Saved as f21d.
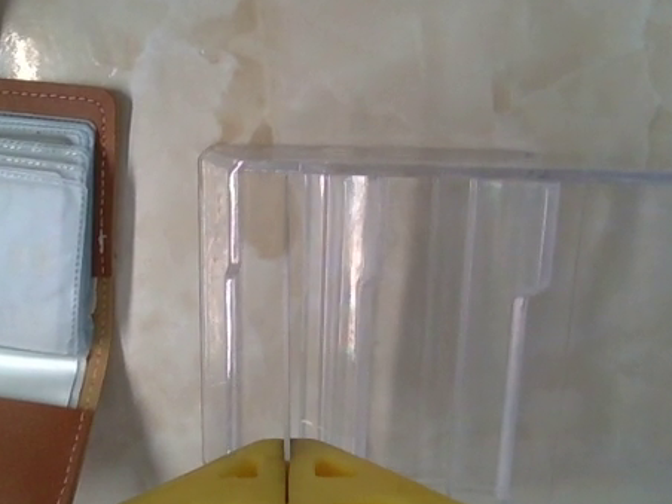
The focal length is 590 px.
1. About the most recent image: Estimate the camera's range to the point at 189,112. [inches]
6.7 inches
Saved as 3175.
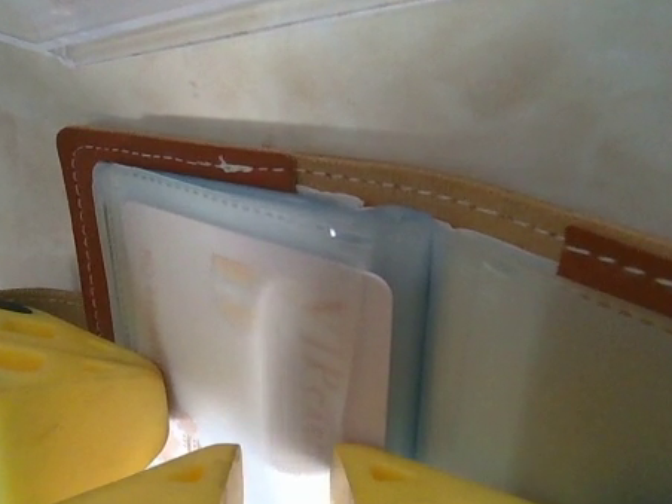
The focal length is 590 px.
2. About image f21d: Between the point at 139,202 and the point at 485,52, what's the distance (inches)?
4.3 inches
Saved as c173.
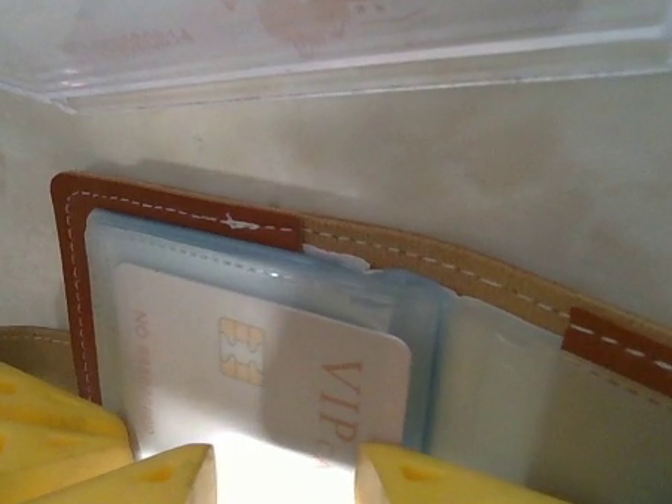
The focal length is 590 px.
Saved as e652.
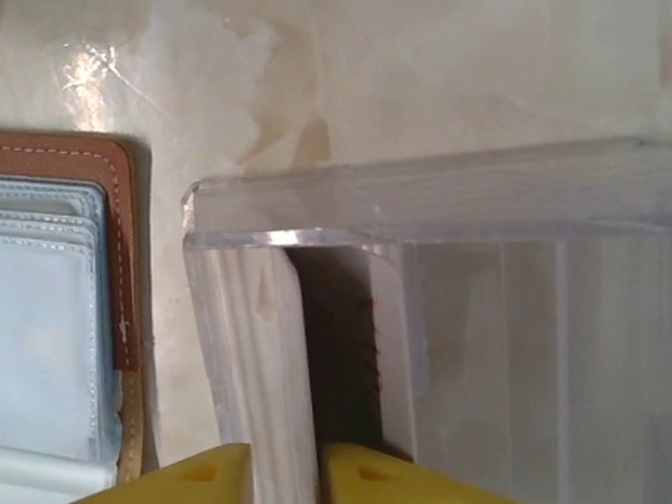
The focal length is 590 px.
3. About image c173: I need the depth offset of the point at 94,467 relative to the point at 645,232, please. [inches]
0.8 inches
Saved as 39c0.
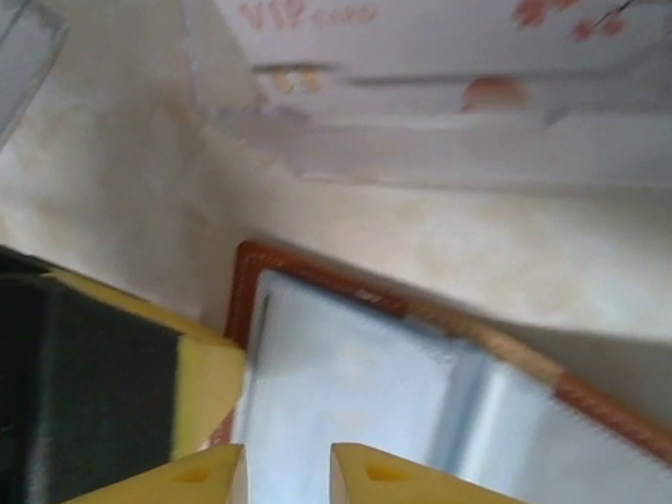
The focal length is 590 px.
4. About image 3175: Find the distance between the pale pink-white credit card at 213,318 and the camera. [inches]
4.2 inches
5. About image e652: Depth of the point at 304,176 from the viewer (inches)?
5.0 inches
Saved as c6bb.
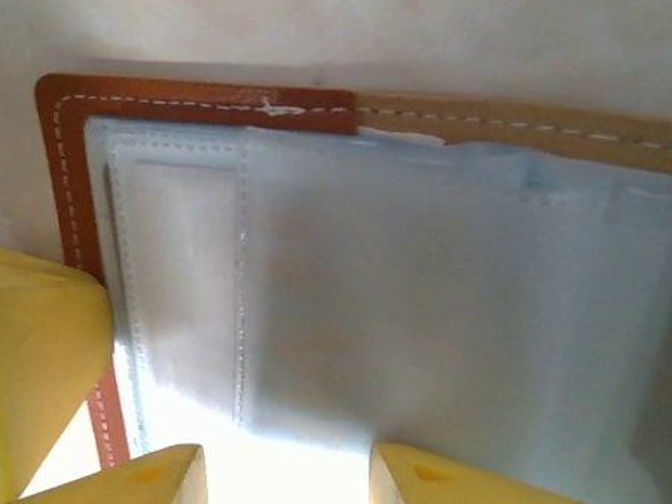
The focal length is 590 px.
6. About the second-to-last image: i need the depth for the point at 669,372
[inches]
5.4 inches
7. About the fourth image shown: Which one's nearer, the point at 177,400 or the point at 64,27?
The point at 64,27
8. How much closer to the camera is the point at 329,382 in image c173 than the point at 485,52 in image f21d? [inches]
3.0 inches
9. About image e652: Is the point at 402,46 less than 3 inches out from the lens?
No
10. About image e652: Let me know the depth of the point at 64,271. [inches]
5.0 inches
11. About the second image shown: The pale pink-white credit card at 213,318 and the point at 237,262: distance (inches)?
0.6 inches
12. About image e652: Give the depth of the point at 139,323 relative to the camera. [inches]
5.6 inches
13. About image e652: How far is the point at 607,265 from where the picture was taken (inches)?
4.9 inches
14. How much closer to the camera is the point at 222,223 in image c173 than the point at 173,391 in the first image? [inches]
3.5 inches
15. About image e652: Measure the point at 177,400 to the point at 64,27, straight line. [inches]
3.7 inches
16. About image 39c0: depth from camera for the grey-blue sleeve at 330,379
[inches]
6.5 inches
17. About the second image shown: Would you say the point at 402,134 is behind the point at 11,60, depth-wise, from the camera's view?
No
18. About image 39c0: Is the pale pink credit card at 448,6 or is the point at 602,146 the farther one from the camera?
The point at 602,146
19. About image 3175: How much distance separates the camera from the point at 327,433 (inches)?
3.9 inches
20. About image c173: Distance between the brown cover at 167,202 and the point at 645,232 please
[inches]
3.0 inches
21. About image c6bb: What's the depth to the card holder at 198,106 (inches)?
3.6 inches
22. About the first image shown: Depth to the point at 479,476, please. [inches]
7.6 inches
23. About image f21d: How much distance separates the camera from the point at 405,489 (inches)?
2.9 inches
